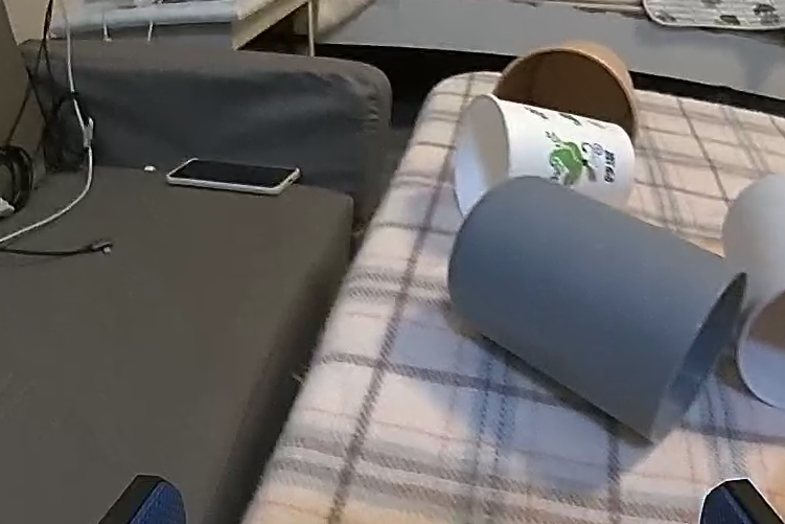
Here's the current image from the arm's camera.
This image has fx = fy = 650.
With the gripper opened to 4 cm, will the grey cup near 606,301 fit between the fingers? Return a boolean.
false
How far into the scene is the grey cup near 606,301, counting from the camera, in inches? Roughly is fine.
about 8 in
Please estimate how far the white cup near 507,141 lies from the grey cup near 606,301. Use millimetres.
about 120 mm
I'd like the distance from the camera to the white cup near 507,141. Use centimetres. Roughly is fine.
about 30 cm
